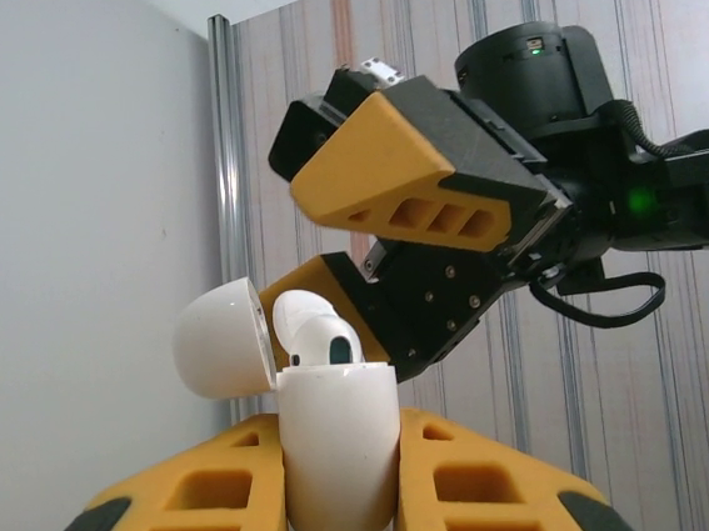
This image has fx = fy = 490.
The picture puts the spot at (254, 441) at a depth of 3 inches.
Checking the spot at (183, 215) against the spot at (362, 484), the one with less depth is the spot at (362, 484).
Relative to the camera, the spot at (330, 245) sits at a depth of 33 inches.
The spot at (108, 265) appears at a camera distance of 29 inches.
Comparing the spot at (116, 380) and the spot at (379, 316), the smaller distance from the camera belongs to the spot at (379, 316).
